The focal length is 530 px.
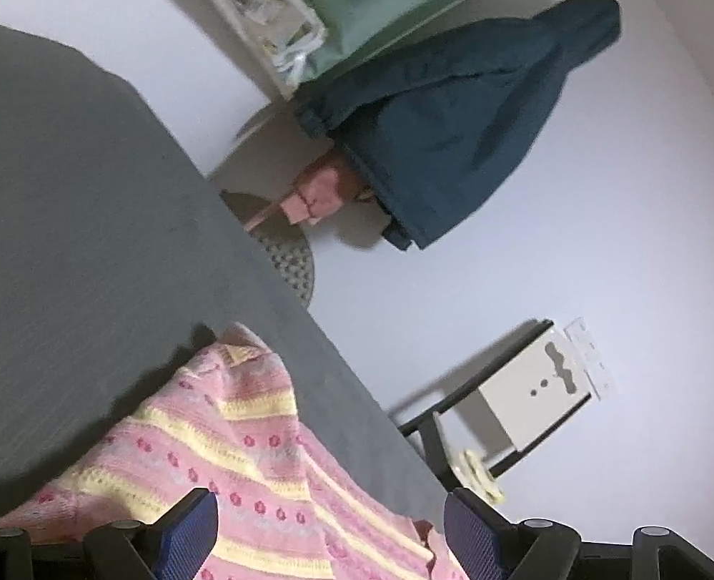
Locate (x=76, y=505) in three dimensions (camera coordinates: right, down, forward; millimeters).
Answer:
(-89, 66, 141)

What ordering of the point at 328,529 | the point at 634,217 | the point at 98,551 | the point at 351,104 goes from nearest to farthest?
the point at 98,551, the point at 328,529, the point at 351,104, the point at 634,217

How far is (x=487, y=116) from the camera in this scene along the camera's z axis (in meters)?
1.47

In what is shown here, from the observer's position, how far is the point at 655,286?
6.341ft

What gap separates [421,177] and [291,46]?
0.52m

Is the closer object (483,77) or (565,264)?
(483,77)

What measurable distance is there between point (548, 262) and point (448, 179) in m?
0.66

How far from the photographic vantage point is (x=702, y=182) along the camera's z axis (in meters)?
1.84

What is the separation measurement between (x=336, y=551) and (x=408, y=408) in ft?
5.85

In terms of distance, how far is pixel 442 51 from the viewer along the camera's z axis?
1349 mm

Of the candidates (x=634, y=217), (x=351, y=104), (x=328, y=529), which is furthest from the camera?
(x=634, y=217)

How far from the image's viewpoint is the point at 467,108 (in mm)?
1428

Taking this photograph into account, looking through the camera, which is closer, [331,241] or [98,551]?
[98,551]

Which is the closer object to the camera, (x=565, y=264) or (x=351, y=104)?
(x=351, y=104)

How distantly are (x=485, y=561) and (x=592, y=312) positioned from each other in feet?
6.79

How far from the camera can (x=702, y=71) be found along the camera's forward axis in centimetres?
170.1

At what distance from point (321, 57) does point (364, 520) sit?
1.23 metres

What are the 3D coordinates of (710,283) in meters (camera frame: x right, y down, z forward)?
(1.516, -0.079, 1.912)

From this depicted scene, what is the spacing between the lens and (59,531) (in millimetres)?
129

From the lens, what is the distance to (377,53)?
1388mm

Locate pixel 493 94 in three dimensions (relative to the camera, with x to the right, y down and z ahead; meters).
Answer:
(0.395, -0.575, 1.435)

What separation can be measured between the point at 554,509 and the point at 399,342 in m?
1.06

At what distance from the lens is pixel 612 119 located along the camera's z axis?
1.82m
